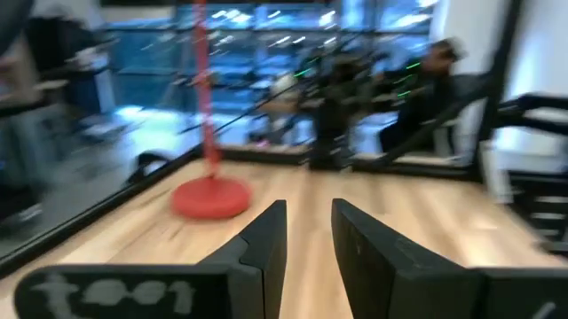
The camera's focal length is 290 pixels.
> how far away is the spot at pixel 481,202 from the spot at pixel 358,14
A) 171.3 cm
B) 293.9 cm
B
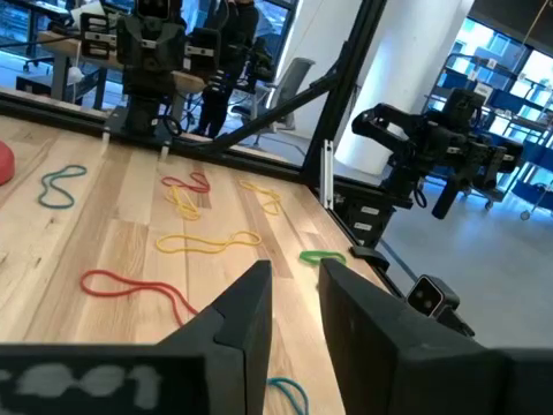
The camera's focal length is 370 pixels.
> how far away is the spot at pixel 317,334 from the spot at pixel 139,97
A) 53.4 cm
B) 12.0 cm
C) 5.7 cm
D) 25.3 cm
A
